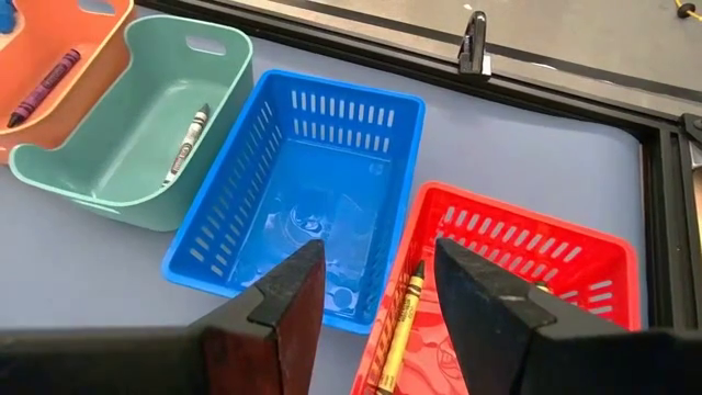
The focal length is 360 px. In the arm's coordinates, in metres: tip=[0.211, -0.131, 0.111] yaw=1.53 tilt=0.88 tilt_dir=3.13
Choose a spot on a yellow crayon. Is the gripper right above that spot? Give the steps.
Yellow crayon: at (393, 361)
Where the gripper would land: (377, 306)
Gap right in the image ≈ 0.010 m
Gap up in the image ≈ -0.020 m
Image right, in the arm's axes = (cos(yaw), sin(yaw)) = (cos(1.53), sin(1.53)) = (0.041, 0.999)
Image up, in the arm's axes = (-sin(yaw), cos(yaw)) = (-0.999, 0.041)
Move = gap right * image right + gap up * image up = 0.010 * (0.041, 0.999) + (-0.020) * (-0.999, 0.041) = (0.020, 0.009) m
New position = tip + move = (0.211, -0.131) + (0.020, 0.009) = (0.231, -0.122) m
Length of the move = sqrt(0.020^2 + 0.009^2) = 0.022 m
Lined up (within 0.02 m)? 0.022 >= 0.02, so no
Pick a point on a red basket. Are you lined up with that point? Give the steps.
Red basket: at (552, 251)
Where the gripper would land: (377, 306)
Gap right in the image ≈ 0.102 m
Gap up in the image ≈ 0.035 m
Image right, in the arm's axes = (cos(yaw), sin(yaw)) = (cos(1.53), sin(1.53)) = (0.041, 0.999)
Image up, in the arm's axes = (-sin(yaw), cos(yaw)) = (-0.999, 0.041)
Move = gap right * image right + gap up * image up = 0.102 * (0.041, 0.999) + 0.035 * (-0.999, 0.041) = (-0.031, 0.103) m
New position = tip + move = (0.211, -0.131) + (-0.031, 0.103) = (0.180, -0.028) m
Length of the move = sqrt((-0.031)^2 + 0.103^2) = 0.108 m
Lined up (within 0.02 m)? 0.108 >= 0.02, so no
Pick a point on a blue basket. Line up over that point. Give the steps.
Blue basket: at (308, 180)
Where the gripper would land: (377, 306)
Gap right in the image ≈ -0.045 m
Gap up in the image ≈ 0.103 m
Image right, in the arm's axes = (cos(yaw), sin(yaw)) = (cos(1.53), sin(1.53)) = (0.041, 0.999)
Image up, in the arm's axes = (-sin(yaw), cos(yaw)) = (-0.999, 0.041)
Move = gap right * image right + gap up * image up = -0.045 * (0.041, 0.999) + 0.103 * (-0.999, 0.041) = (-0.105, -0.041) m
New position = tip + move = (0.211, -0.131) + (-0.105, -0.041) = (0.106, -0.172) m
Length of the move = sqrt((-0.105)^2 + (-0.041)^2) = 0.113 m
Lined up to begin with (within 0.02 m)? 0.113 >= 0.02, so no
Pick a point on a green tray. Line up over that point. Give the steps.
Green tray: at (189, 70)
Where the gripper would land: (377, 306)
Gap right in the image ≈ -0.149 m
Gap up in the image ≈ 0.199 m
Image right, in the arm's axes = (cos(yaw), sin(yaw)) = (cos(1.53), sin(1.53)) = (0.041, 0.999)
Image up, in the arm's axes = (-sin(yaw), cos(yaw)) = (-0.999, 0.041)
Move = gap right * image right + gap up * image up = -0.149 * (0.041, 0.999) + 0.199 * (-0.999, 0.041) = (-0.205, -0.141) m
New position = tip + move = (0.211, -0.131) + (-0.205, -0.141) = (0.006, -0.272) m
Length of the move = sqrt((-0.205)^2 + (-0.141)^2) = 0.249 m
Lined up to begin with (within 0.02 m)? 0.249 >= 0.02, so no
